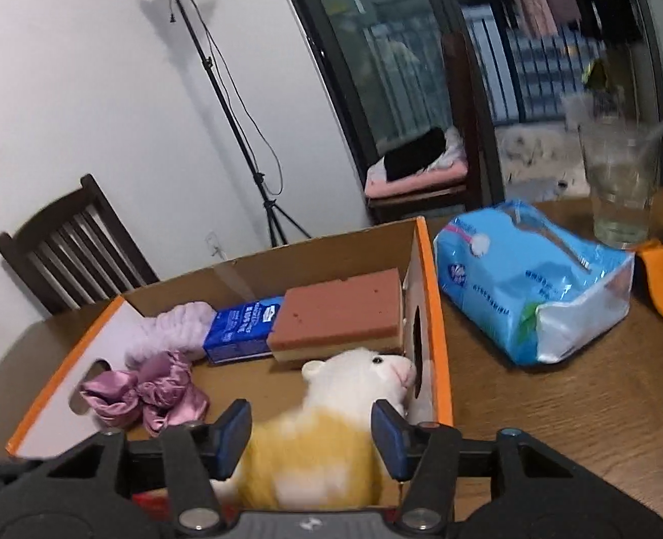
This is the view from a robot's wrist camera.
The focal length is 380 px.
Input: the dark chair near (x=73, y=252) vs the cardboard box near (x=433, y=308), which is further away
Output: It would be the dark chair.
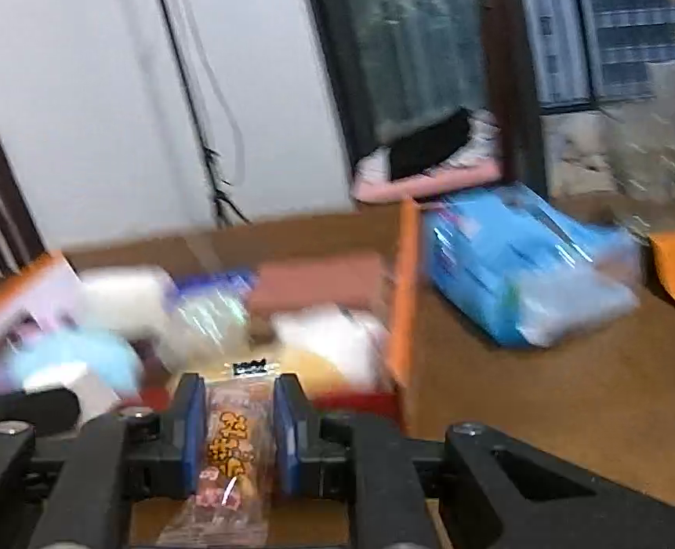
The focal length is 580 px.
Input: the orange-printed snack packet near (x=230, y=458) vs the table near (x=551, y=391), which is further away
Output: It would be the table.
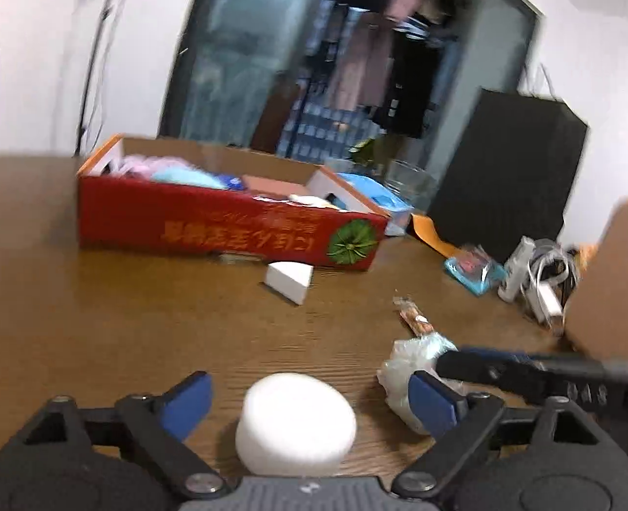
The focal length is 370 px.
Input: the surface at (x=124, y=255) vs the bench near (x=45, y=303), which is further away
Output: It would be the surface at (x=124, y=255).
